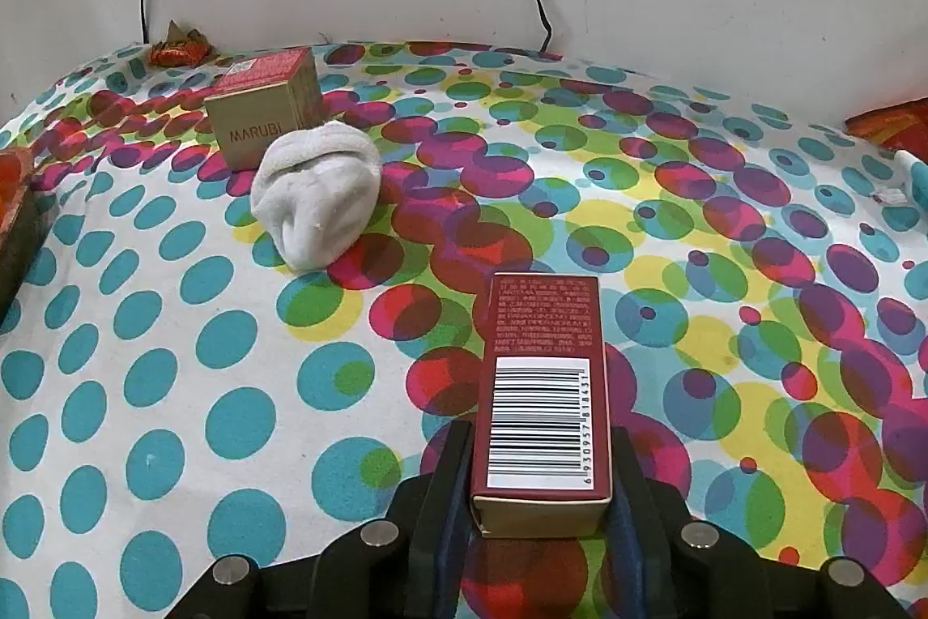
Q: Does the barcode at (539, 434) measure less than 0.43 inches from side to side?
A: no
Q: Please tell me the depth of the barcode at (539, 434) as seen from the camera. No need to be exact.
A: 4 inches or so.
